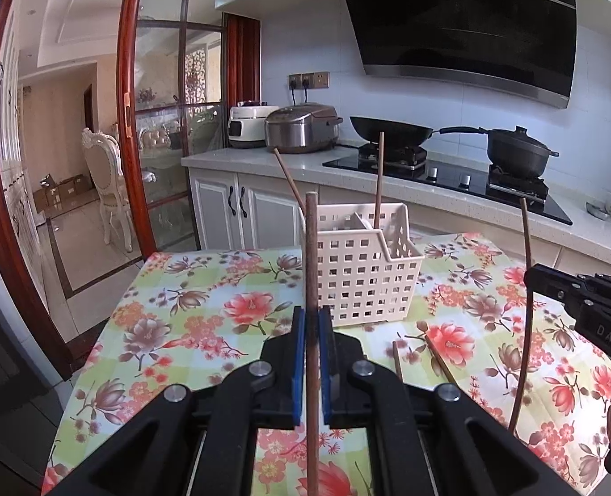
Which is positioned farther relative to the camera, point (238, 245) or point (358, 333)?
point (238, 245)

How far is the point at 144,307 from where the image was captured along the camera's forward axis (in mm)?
393

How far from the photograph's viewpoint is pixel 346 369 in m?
0.078

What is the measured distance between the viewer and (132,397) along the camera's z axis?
0.246 m

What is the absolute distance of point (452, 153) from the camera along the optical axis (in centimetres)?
104.8

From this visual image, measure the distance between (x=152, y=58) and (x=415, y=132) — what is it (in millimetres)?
1306

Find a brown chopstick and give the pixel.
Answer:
[312,311]

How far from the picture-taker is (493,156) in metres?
0.697

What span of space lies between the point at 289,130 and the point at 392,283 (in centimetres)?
92.0

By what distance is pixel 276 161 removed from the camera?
39.01 inches

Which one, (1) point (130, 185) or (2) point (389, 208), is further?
(1) point (130, 185)

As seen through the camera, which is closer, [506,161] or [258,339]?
[258,339]

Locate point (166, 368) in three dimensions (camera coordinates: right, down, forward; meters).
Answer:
(-0.176, 0.152, 0.292)

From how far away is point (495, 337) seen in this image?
0.320 metres

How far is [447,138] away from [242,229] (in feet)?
3.268

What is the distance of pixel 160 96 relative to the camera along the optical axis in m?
1.136

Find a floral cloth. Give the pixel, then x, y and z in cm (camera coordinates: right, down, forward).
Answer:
(206, 311), at (-15.0, 9.7, 39.4)

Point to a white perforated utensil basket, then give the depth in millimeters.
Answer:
(365, 280), 325 millimeters

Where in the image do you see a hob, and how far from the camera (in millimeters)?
[477,187], 704 millimeters

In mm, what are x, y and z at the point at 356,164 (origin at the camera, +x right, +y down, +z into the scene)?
(169, -276, 875)

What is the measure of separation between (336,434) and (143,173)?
142.0 centimetres
